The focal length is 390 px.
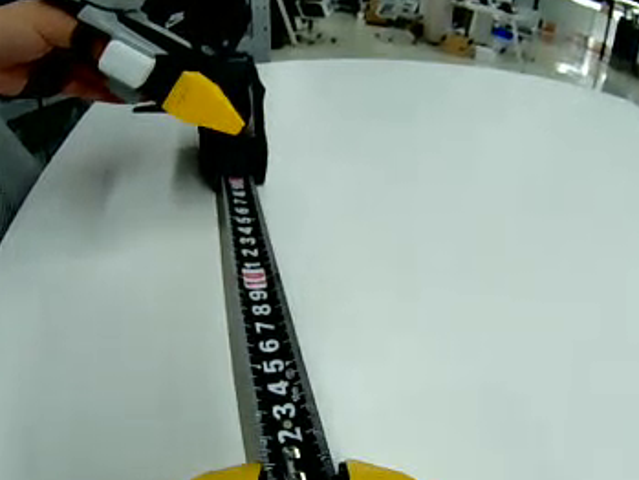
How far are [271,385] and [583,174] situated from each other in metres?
0.358

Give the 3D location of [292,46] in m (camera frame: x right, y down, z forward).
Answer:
(-0.259, -1.942, 3.544)

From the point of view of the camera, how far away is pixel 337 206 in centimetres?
25.1

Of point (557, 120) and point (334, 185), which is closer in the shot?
point (334, 185)

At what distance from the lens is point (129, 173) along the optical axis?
0.960 feet

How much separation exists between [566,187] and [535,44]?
5326 mm

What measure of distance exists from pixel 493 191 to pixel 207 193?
21.3 cm

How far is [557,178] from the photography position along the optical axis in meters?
0.307

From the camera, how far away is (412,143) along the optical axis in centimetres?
33.2

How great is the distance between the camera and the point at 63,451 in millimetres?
116

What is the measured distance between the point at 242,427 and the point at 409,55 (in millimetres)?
3903

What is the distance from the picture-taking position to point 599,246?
23.5cm

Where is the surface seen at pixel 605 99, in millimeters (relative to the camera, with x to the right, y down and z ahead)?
(614, -313, 630)

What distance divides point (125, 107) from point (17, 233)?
0.841 ft

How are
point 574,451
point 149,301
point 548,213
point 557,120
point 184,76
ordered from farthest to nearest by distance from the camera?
point 557,120
point 548,213
point 184,76
point 149,301
point 574,451

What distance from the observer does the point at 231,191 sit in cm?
23.7

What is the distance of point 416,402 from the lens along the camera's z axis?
0.484 feet

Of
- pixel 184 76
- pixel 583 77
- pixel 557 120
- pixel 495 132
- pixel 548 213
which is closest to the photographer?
pixel 184 76

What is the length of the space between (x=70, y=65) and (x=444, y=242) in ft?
0.910

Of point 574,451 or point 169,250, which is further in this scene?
point 169,250

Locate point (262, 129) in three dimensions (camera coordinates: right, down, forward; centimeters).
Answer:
(-3.8, -7.6, 25.5)

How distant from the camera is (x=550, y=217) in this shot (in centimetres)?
25.8

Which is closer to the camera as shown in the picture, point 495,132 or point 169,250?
point 169,250
